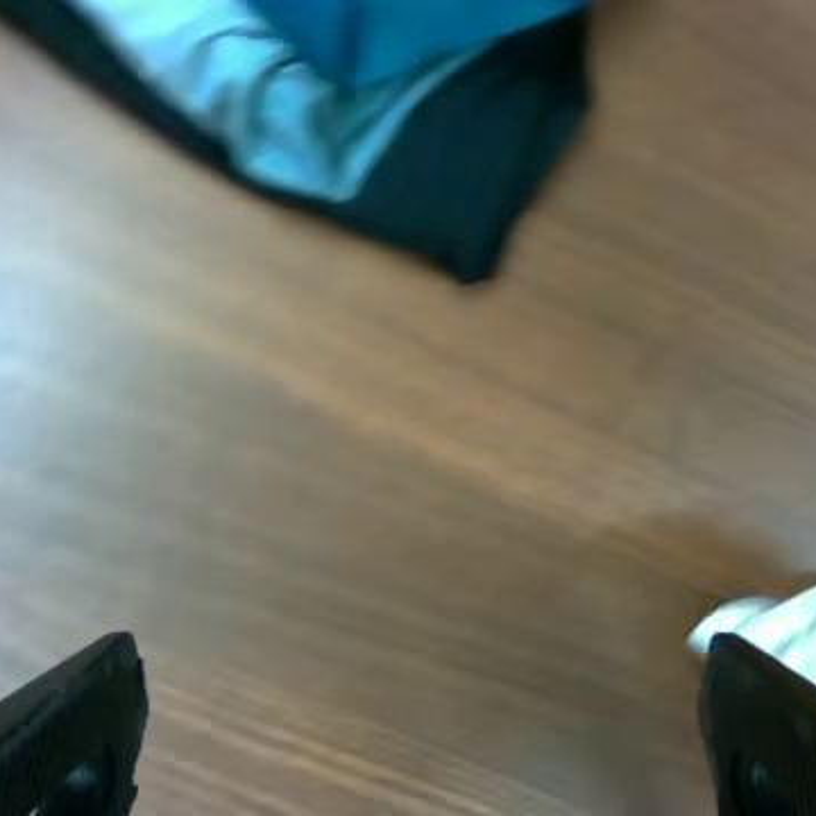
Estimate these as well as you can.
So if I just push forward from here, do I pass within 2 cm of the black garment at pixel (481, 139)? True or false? false
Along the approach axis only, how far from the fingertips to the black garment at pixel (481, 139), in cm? about 28.1 cm
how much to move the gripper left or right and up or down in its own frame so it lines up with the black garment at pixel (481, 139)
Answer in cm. right: 2.3 cm, up: 3.6 cm
